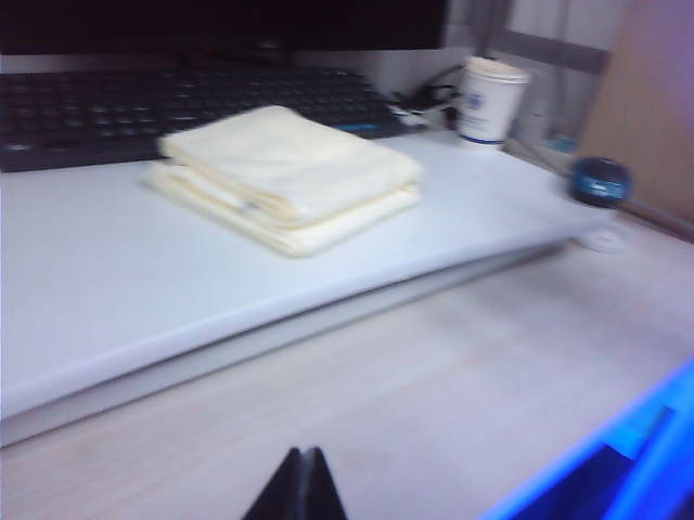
depth from camera for the cloth near column 284, row 177 -> Around 38.6 centimetres.
Point column 3, row 434 or the pale wood desk near column 434, row 402, which one's closer? -> Point column 3, row 434 is closer to the camera.
At which pixel can you see any tabletop, and how far away, in cm? -> column 99, row 282, 30.0 centimetres
